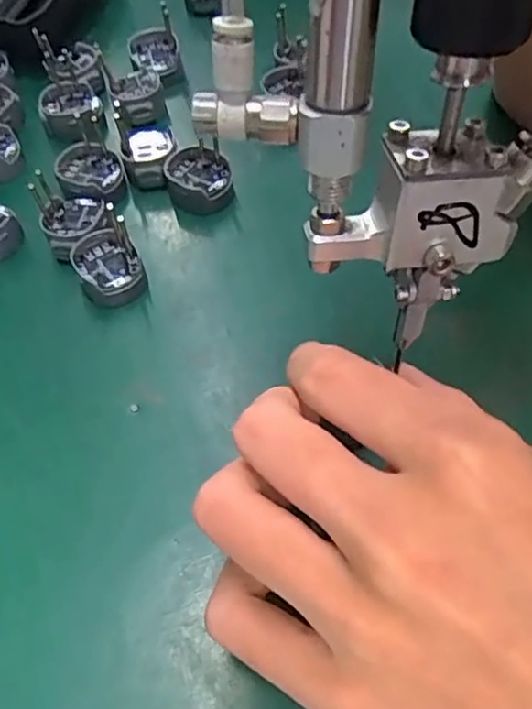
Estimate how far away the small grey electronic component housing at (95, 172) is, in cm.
26.4
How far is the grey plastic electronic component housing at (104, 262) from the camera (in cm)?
24.0
